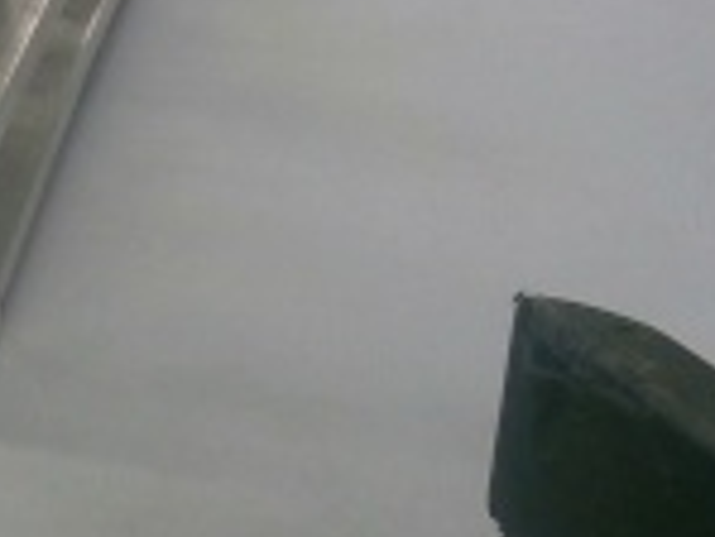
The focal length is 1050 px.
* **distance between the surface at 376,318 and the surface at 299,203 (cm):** 3.5
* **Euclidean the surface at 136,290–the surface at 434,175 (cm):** 7.3
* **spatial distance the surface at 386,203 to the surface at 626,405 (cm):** 14.3
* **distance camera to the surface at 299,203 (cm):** 22.6
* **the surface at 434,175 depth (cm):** 23.9
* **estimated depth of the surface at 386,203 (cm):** 22.9
